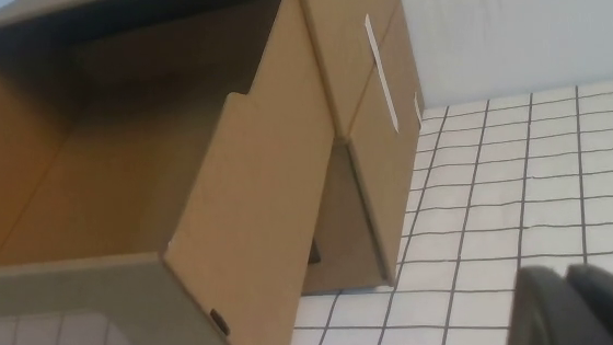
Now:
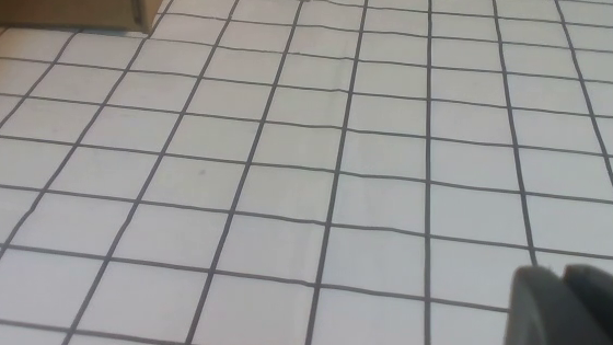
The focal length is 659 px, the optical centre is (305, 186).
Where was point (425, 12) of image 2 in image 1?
out of view
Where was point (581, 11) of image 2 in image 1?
out of view
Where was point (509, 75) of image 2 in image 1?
out of view
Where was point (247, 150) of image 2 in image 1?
out of view
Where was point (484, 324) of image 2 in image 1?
out of view
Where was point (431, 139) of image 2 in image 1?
out of view
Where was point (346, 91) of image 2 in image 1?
hidden
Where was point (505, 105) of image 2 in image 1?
out of view
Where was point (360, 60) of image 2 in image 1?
hidden
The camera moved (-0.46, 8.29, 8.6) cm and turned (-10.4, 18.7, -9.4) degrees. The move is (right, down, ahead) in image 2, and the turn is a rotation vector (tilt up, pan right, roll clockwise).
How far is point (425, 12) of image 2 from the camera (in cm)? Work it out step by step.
In image 1: out of view, so can't triangulate
Estimated depth ≈ 47.7 cm
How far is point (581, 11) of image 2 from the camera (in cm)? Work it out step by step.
In image 1: out of view, so can't triangulate
Estimated depth ≈ 48.2 cm
